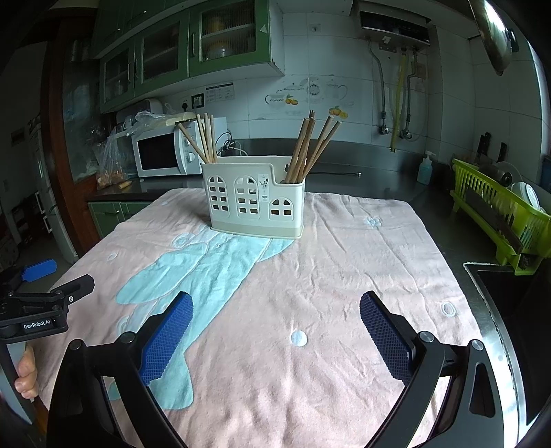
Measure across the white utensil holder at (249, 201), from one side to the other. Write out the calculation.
True span: about 15.6 cm
Edges: (253, 156), (253, 235)
Span in pixels = 235 - 156 = 79 px
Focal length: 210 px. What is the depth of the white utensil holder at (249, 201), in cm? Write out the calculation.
Depth = focal length * true span / span in pixels = 210 * 15.6 / 79 = 41.5 cm
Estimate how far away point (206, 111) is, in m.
1.033
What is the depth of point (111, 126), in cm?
96.3
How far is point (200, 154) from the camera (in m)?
0.371
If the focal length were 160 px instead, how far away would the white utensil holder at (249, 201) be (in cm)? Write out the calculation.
Depth = focal length * true span / span in pixels = 160 * 15.6 / 79 = 31.6 cm
